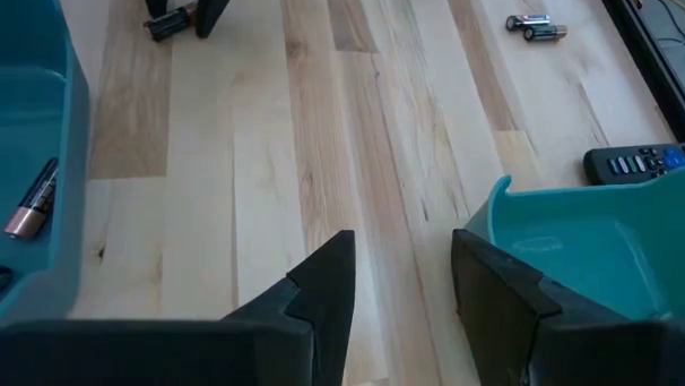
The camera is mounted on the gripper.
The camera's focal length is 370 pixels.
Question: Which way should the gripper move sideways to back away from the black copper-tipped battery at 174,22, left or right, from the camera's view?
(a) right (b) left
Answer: a

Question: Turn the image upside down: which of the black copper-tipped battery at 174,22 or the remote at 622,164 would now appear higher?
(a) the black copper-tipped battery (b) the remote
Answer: b

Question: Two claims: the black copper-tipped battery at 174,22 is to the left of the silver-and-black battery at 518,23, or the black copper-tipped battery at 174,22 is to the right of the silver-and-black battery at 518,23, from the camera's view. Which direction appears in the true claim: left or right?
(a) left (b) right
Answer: a

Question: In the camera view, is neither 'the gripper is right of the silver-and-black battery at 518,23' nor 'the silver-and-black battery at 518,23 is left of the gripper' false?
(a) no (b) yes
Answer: a

